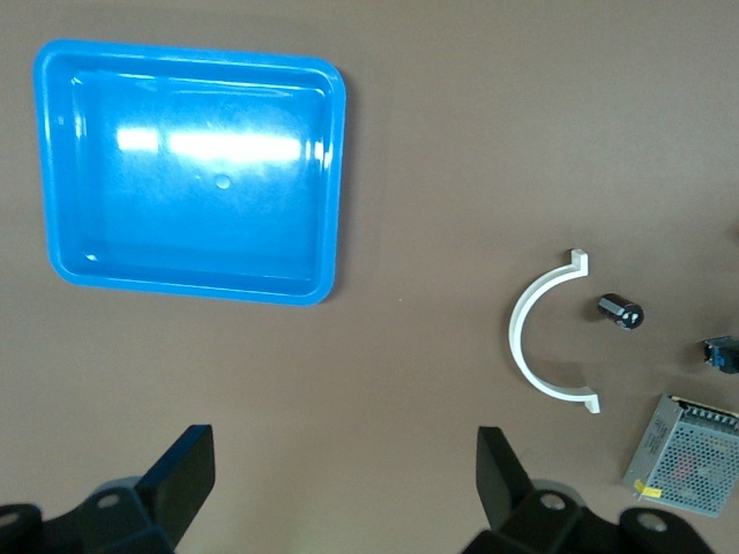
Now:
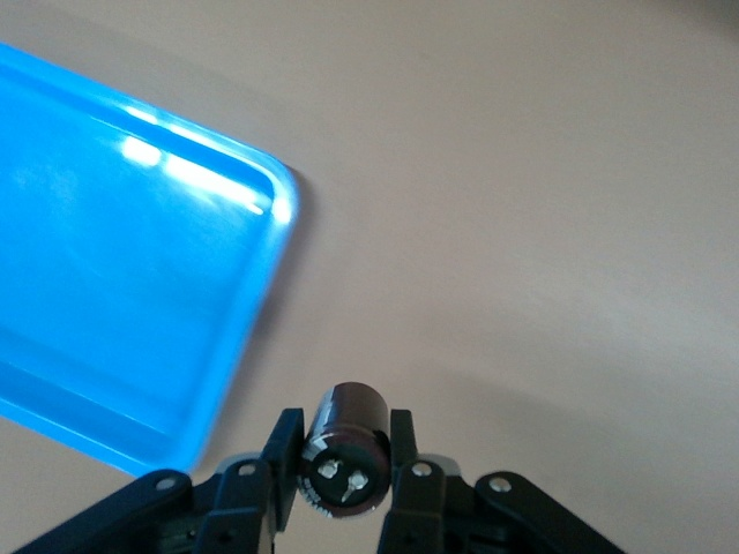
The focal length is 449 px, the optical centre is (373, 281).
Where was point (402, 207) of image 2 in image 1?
[413, 68]
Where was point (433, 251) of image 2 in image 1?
[443, 92]
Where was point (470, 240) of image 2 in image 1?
[466, 76]
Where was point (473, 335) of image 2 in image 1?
[487, 141]
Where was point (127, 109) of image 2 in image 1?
[209, 57]
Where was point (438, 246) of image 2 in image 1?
[445, 87]
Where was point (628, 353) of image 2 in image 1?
[595, 119]
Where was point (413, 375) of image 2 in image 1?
[455, 183]
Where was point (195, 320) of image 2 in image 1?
[297, 195]
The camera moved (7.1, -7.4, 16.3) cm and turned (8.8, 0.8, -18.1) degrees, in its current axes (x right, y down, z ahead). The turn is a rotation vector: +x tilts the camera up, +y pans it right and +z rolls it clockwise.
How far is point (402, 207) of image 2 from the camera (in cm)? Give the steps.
Match in image 1: (413, 68)
Lens distortion: small
Corrected for the turn = (413, 68) rotated by (-8.8, -0.8, 18.1) degrees = (455, 167)
Parallax in x = 455 - 402 = 53 px
Pixels from centre = 455 - 373 = 82 px
Depth = (focal length * move right - pixels from centre * move ahead) / parallax = (449 * 7.1 - 82 * 16.3) / 53 = (3187.9 - 1336.6) / 53 = 1851.3 / 53 = 34.9 cm
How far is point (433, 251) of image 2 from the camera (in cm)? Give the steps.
Match in image 1: (443, 92)
Lens distortion: small
Corrected for the turn = (443, 92) rotated by (-8.8, -0.8, 18.1) degrees = (476, 196)
Parallax in y = 196 - 251 = -55 px
Pixels from centre = 196 - 281 = -85 px
Depth = (focal length * move down - pixels from centre * move ahead) / parallax = (449 * (-7.4) - (-85) * 16.3) / (-55) = (-3322.6 - (-1385.5)) / (-55) = -1937.1 / (-55) = 35.2 cm
